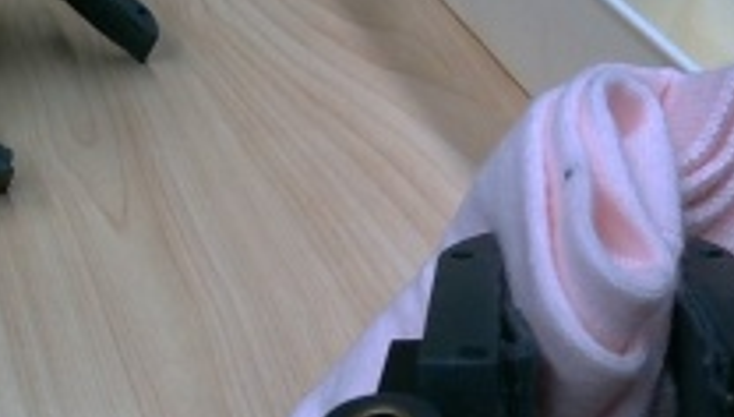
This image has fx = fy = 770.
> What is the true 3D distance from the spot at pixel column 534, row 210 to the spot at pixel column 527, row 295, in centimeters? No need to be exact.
1
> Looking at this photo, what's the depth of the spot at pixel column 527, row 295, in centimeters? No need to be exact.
8
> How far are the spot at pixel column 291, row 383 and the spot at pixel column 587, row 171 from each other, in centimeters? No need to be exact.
16
